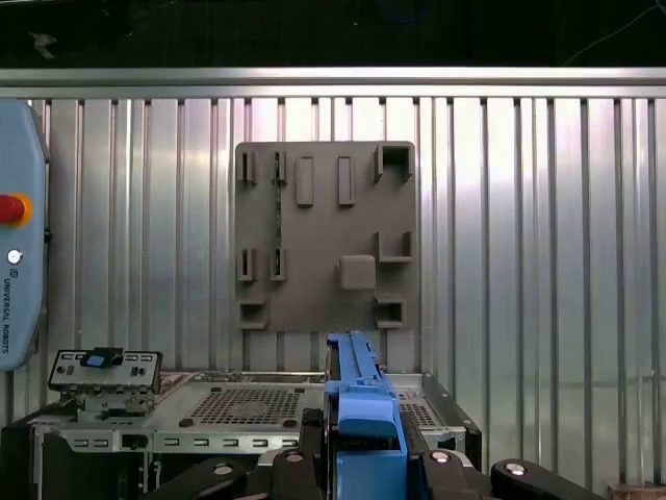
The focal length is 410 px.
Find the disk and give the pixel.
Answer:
[356,379]

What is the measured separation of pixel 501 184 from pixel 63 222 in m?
0.51

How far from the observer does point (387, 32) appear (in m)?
1.28

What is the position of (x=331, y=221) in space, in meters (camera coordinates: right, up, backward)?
(-0.002, 0.038, -0.468)

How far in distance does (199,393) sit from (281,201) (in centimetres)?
21.8

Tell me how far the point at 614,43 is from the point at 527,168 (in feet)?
3.89

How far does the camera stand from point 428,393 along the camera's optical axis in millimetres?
433

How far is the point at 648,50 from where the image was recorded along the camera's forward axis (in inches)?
50.66

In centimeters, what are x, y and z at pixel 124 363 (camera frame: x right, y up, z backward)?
(-17.8, -9.2, -34.8)

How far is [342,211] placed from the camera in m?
0.47

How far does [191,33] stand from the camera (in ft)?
4.21

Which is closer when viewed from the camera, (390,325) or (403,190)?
(390,325)

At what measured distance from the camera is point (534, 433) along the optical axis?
478mm

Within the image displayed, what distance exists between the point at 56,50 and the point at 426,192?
1.39 meters

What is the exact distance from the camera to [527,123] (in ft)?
1.57

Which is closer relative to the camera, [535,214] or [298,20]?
[535,214]

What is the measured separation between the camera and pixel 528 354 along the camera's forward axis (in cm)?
47.9

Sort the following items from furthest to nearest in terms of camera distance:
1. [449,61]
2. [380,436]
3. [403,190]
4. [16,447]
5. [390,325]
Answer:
[449,61], [403,190], [390,325], [16,447], [380,436]
